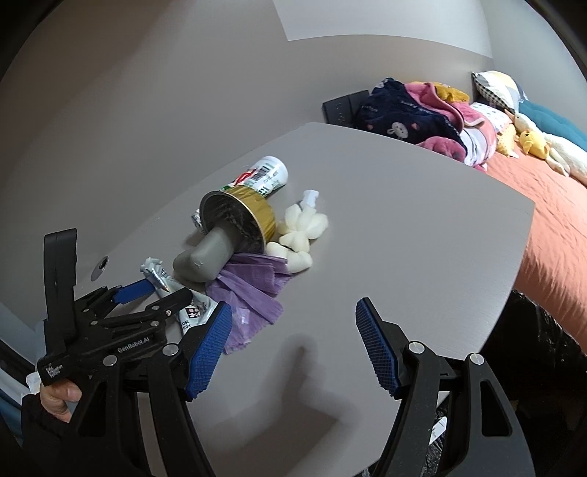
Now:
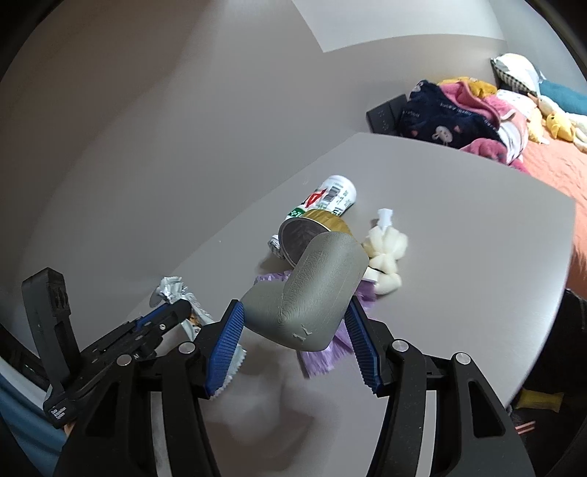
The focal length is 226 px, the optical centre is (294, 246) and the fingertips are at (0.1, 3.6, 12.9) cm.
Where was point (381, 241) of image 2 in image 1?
[296, 219]
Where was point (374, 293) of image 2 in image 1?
[286, 272]
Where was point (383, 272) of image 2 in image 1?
[292, 250]
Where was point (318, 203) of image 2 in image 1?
[246, 181]
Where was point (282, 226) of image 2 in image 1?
[203, 200]
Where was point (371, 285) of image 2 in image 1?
[284, 264]
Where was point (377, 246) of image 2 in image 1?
[291, 223]
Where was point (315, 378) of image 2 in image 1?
[232, 354]
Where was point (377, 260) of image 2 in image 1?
[288, 237]
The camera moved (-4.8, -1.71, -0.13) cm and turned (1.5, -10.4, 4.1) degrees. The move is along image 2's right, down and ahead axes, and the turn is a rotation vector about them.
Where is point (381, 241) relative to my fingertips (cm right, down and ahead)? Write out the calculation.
In image 1: (296, 219)
Lens distortion: too large to triangulate
Estimated depth ~ 21.2 cm
Right of the camera ~ 8.7 cm
Down from the camera ~ -0.5 cm
Offset = (right, down, depth) - fingertips = (8.7, -0.5, 21.2) - (0.1, 3.6, 12.9) = (8.6, -4.1, 8.3) cm
Between the fingers? no
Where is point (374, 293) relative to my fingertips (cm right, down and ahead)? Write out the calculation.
In image 1: (286, 272)
Lens distortion: too large to triangulate
Estimated depth ~ 18.8 cm
Right of the camera ~ 7.0 cm
Down from the camera ~ 4.2 cm
Offset = (right, down, depth) - fingertips = (7.0, 4.2, 18.8) - (0.1, 3.6, 12.9) = (6.9, 0.6, 5.9) cm
Between the fingers? no
